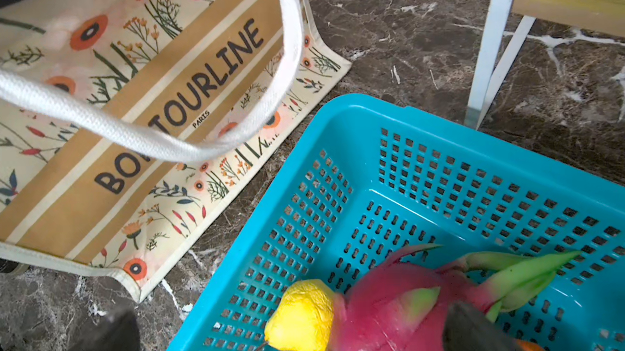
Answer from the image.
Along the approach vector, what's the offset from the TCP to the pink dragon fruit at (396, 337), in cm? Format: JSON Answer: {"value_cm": 6.1}
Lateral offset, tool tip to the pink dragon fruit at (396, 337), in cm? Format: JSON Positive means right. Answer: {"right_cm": 6.4}
